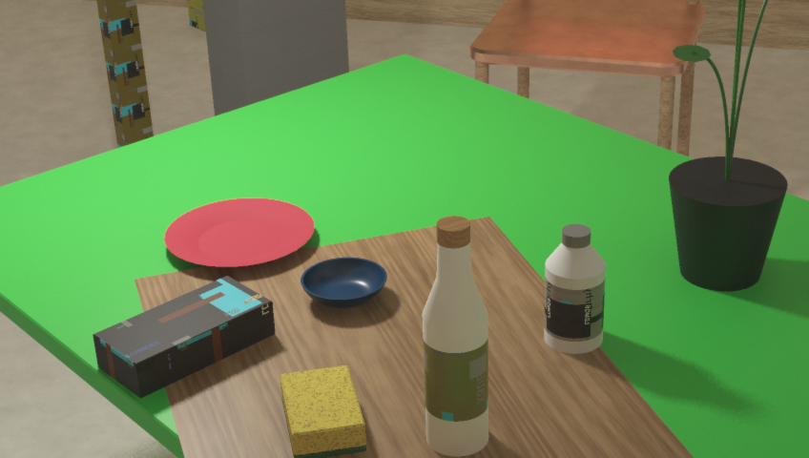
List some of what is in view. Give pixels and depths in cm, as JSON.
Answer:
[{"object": "bottle", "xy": [574, 293], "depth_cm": 137.9}, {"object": "box", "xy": [183, 335], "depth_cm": 139.2}]

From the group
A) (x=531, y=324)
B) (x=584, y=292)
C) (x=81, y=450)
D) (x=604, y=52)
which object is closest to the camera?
(x=584, y=292)

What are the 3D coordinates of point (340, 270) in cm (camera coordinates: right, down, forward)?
(-7.5, 4.8, 156.3)

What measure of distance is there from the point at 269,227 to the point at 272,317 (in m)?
0.253

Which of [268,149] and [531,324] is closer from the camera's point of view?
[531,324]

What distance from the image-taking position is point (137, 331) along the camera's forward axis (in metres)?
1.401

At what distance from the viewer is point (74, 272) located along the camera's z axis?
63.38 inches

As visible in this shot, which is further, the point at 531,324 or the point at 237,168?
the point at 237,168

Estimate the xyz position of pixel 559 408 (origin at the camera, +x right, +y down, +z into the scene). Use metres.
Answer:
(0.153, 0.178, 1.325)

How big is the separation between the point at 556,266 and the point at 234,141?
0.712 m

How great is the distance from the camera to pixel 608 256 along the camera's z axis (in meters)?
1.601

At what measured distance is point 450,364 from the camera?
121.5 cm

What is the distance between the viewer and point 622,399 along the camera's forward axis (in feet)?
4.384

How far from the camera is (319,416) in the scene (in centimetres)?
127.3

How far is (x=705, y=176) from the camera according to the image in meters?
1.516

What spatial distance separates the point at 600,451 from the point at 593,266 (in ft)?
0.679

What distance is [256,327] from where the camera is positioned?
144.5 cm

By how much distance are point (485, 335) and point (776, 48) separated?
303.4 cm
